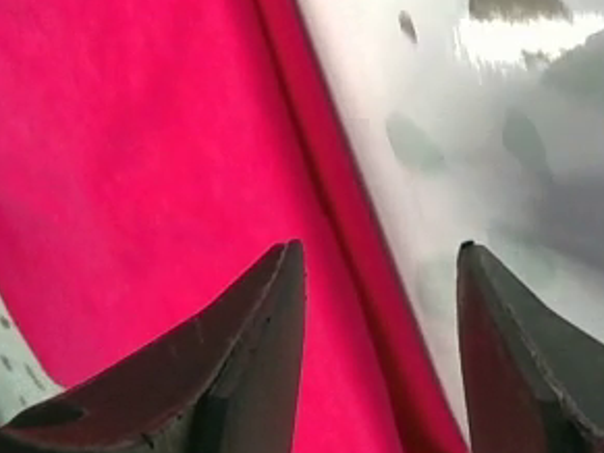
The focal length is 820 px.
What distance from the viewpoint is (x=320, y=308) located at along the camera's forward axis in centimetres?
18.6

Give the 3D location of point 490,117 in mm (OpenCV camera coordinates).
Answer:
(34, -20, 145)

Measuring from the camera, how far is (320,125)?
17.3cm

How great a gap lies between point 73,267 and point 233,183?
0.125 metres

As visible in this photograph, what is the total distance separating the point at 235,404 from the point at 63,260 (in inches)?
9.09

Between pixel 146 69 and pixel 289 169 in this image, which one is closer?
pixel 289 169

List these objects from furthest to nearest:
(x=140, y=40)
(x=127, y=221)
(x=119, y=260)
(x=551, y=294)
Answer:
1. (x=119, y=260)
2. (x=127, y=221)
3. (x=140, y=40)
4. (x=551, y=294)

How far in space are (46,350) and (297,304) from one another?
258mm

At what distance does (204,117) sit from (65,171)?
8.4cm

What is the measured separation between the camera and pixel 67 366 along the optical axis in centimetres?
36.0

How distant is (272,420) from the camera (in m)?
0.111

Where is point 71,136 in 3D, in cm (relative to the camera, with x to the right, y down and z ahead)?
(-6.6, -2.6, 24.2)

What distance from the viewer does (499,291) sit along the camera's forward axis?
0.380 feet

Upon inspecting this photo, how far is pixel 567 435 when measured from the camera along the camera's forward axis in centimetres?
6.9

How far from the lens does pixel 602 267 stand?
0.468 feet

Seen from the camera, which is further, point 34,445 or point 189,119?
point 189,119

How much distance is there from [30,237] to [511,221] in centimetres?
21.2

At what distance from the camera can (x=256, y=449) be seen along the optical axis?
0.100 metres

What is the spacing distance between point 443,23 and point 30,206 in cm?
19.7

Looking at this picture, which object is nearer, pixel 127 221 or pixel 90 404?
pixel 90 404

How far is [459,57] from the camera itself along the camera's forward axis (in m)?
0.143

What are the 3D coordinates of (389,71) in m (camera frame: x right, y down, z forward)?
(0.017, -0.030, 0.158)

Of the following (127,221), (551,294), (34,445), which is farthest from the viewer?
(127,221)
